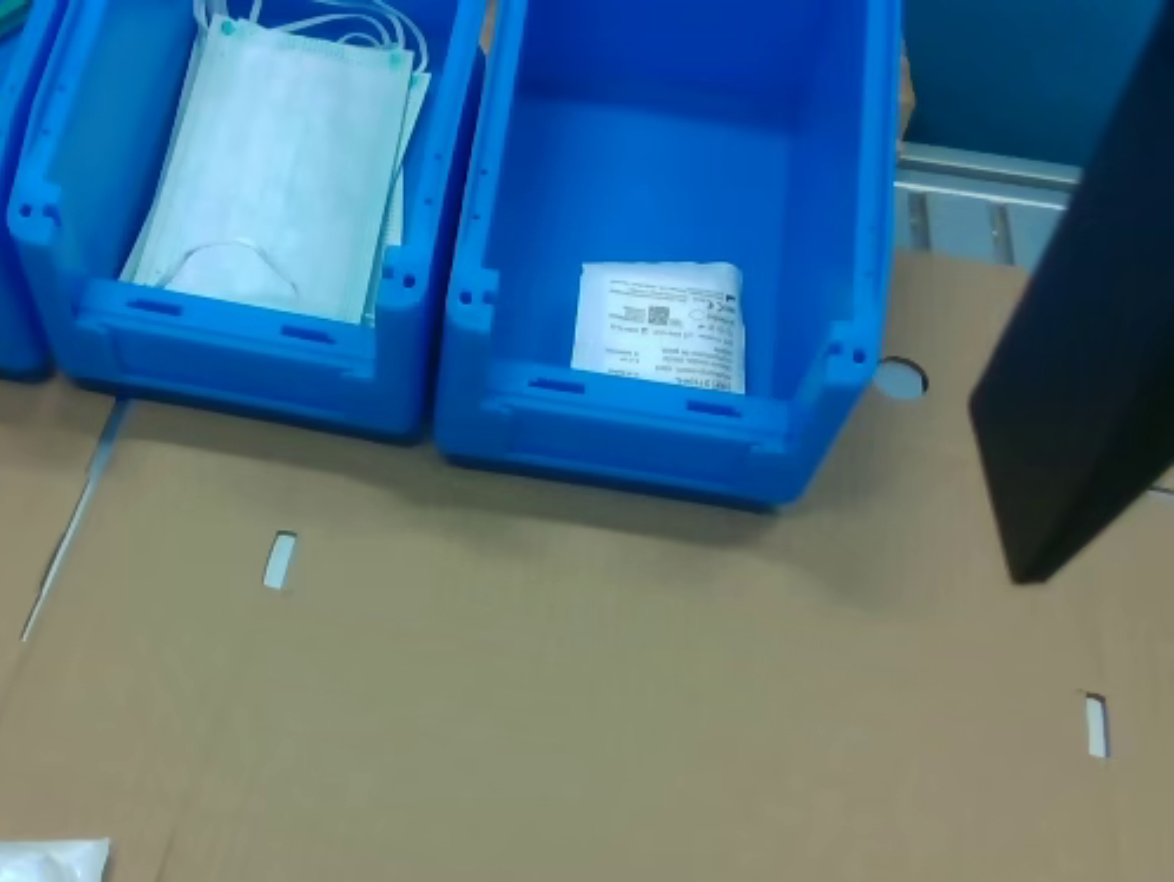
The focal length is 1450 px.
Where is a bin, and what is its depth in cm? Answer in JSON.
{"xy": [684, 130], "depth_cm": 68.2}
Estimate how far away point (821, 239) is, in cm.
57.5
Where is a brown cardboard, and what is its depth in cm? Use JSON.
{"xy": [585, 807], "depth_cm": 51.5}
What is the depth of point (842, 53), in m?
0.602
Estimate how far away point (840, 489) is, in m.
0.607
